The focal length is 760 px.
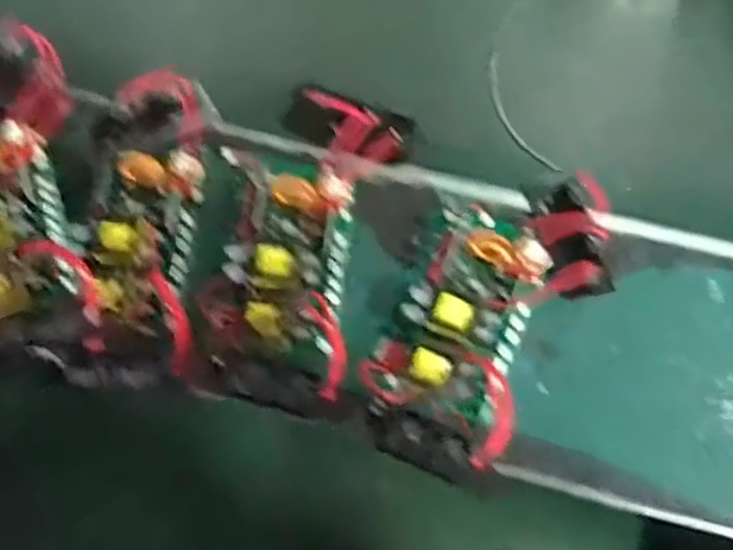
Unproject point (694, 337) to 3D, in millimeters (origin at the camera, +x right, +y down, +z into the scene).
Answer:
(313, 60, 748)

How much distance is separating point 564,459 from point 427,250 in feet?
0.78

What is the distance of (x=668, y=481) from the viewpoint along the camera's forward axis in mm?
752

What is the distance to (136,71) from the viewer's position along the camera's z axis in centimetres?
142.0

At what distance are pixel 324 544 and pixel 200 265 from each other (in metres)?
0.65

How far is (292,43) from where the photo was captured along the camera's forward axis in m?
1.36

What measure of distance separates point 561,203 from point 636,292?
0.393 ft

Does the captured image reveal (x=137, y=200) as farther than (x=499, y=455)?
Yes

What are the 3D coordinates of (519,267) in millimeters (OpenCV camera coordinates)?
(151, -8, 766)

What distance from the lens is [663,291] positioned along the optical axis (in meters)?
0.77

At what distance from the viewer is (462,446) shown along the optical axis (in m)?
0.70

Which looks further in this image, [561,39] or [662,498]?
[561,39]

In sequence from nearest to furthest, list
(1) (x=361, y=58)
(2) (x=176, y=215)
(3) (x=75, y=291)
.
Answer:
(3) (x=75, y=291) < (2) (x=176, y=215) < (1) (x=361, y=58)

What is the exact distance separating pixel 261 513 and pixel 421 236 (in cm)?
63.7

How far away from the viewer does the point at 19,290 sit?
690mm

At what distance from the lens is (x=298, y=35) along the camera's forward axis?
4.425ft

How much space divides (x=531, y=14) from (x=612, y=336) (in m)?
0.63

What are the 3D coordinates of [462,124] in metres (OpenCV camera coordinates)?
(0.166, -0.263, 1.325)

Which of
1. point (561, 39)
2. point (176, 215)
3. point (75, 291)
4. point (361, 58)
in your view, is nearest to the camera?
point (75, 291)

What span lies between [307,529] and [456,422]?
620 mm

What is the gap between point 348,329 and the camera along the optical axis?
0.82 metres

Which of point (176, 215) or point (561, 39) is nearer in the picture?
point (176, 215)

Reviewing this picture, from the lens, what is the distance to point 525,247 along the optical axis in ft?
2.52
